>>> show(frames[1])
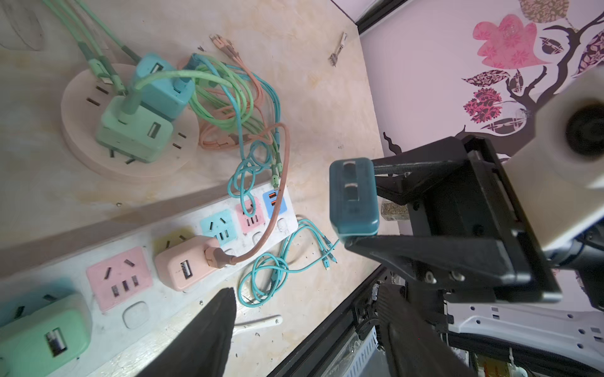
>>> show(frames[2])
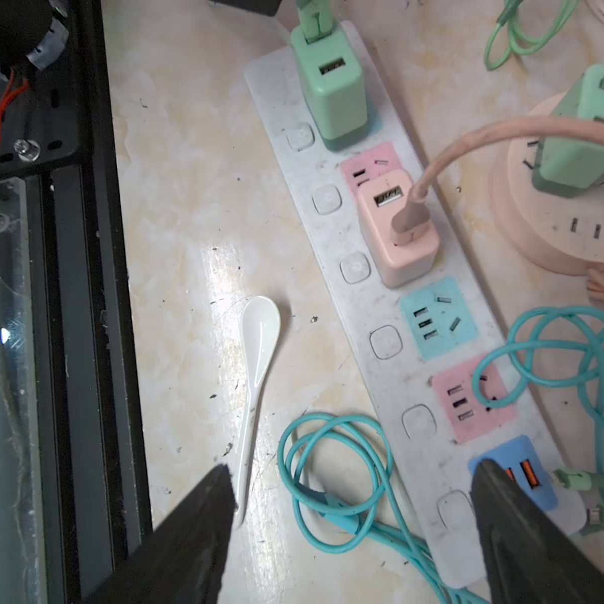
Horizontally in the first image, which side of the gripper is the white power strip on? left
